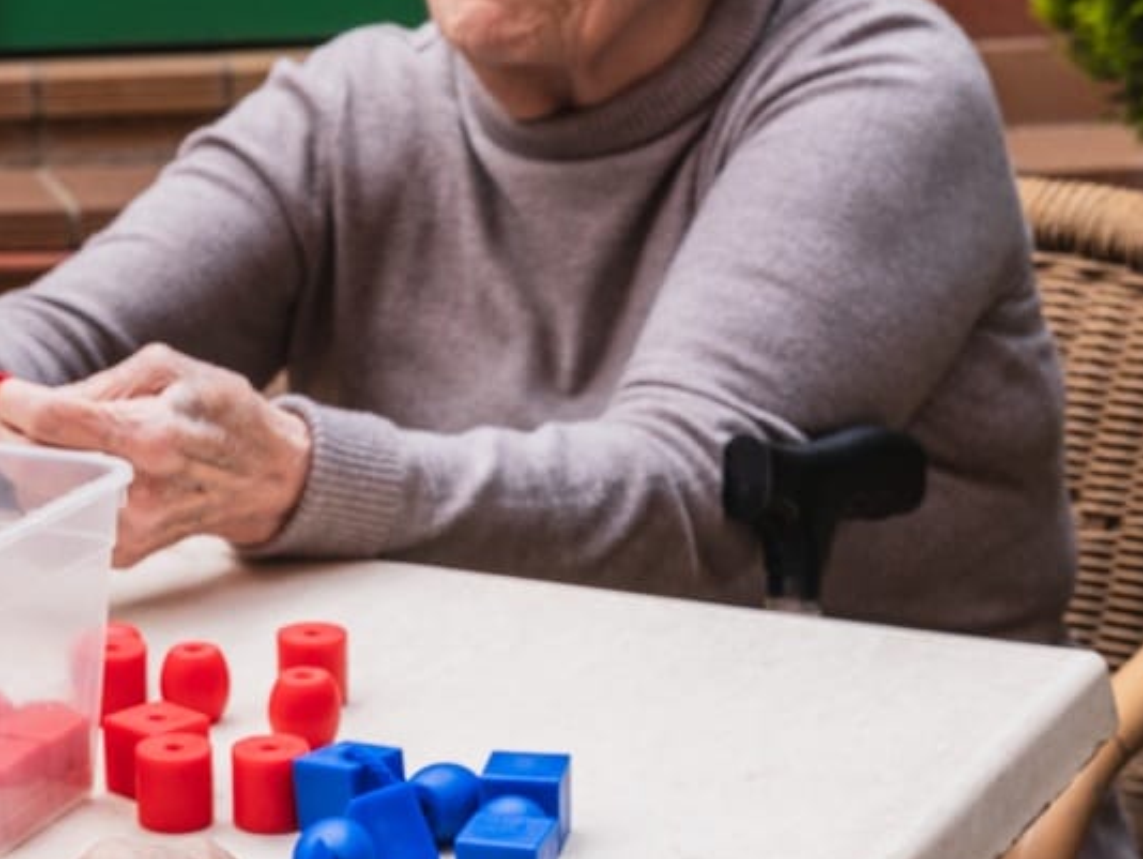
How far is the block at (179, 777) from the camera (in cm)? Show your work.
Edges: (174, 731), (174, 835)
Physical span ≈ 3.4 cm
Span in the image = 835 − 731 = 104 px
Focal length ≈ 3850 px
Depth = focal length × physical span / span in the image = 3850 × 3.4 / 104 = 125.9 cm
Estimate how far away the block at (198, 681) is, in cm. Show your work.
Edges: (208, 641), (208, 720)
Physical span ≈ 3.2 cm
Span in the image = 720 − 641 = 79 px
Depth = focal length × physical span / span in the image = 3850 × 3.2 / 79 = 155.9 cm
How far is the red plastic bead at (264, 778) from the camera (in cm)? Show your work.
Edges: (269, 732), (269, 836)
Physical span ≈ 3.8 cm
Span in the image = 836 − 732 = 104 px
Depth = focal length × physical span / span in the image = 3850 × 3.8 / 104 = 140.7 cm
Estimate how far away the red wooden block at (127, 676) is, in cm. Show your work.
Edges: (124, 622), (121, 711)
Physical span ≈ 3.5 cm
Span in the image = √((124 − 121)² + (711 − 622)²) = 89 px
Depth = focal length × physical span / span in the image = 3850 × 3.5 / 89 = 151.4 cm
